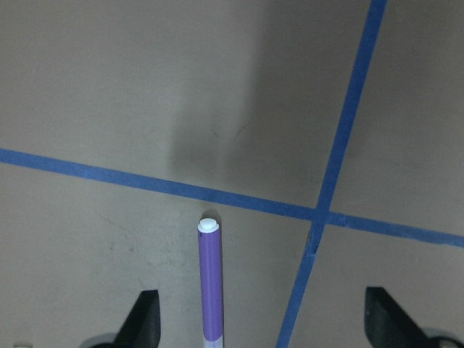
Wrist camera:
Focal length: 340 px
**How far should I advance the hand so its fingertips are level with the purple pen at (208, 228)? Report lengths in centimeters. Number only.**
7.8

